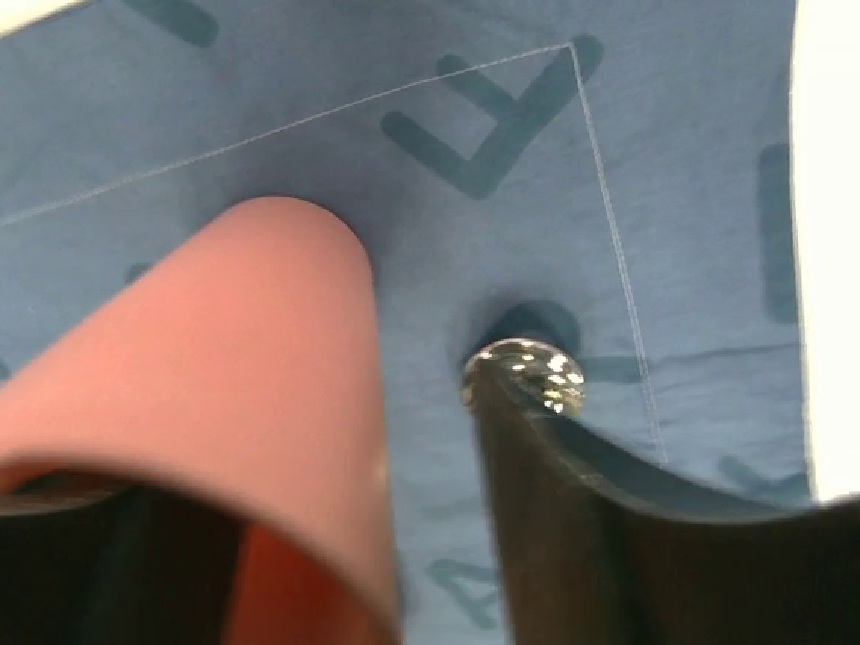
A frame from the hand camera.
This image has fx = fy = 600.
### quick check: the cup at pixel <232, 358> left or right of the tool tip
Left

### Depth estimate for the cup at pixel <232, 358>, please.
Around 0.104m

